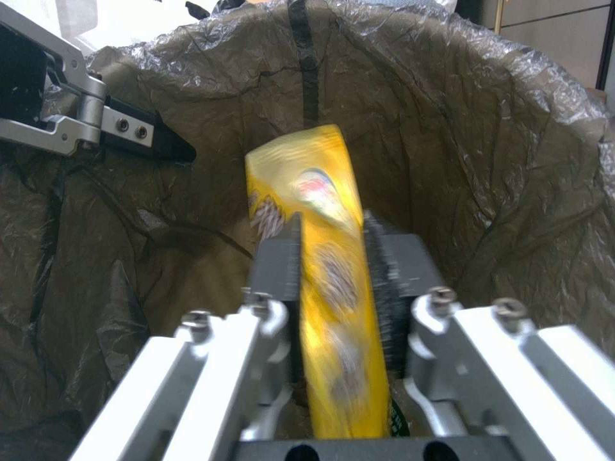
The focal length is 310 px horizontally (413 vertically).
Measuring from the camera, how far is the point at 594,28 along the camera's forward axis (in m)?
0.893
